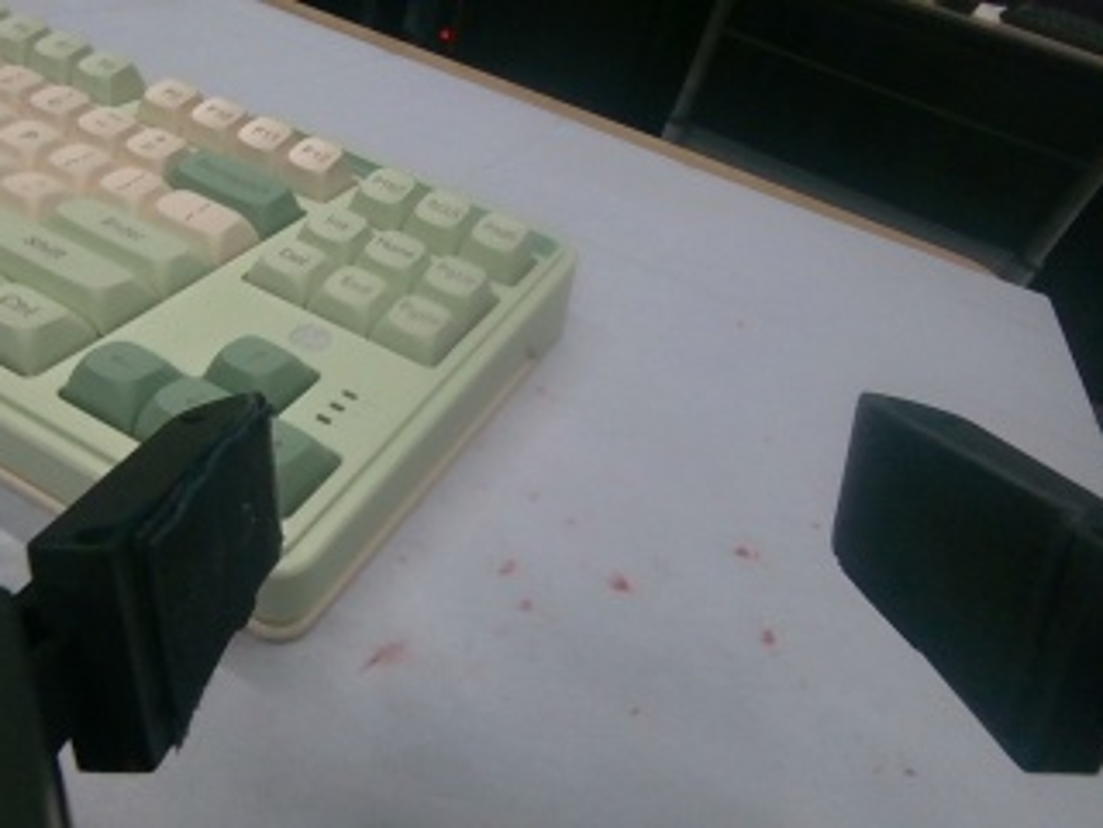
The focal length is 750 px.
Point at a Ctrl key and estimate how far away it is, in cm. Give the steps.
Location: (25, 332)
Edges: (4, 365), (44, 296)
Size in pixels = √((44 - 4)² + (365 - 296)²) = 80 px
Actual size ≈ 1.7 cm
Depth = focal length · actual size / size in pixels = 750 · 1.7 / 80 = 15.9 cm
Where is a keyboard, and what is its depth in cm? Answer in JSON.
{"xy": [81, 250], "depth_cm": 18.0}
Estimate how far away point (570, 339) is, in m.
0.259
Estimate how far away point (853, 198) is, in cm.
148.9
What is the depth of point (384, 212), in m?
0.223
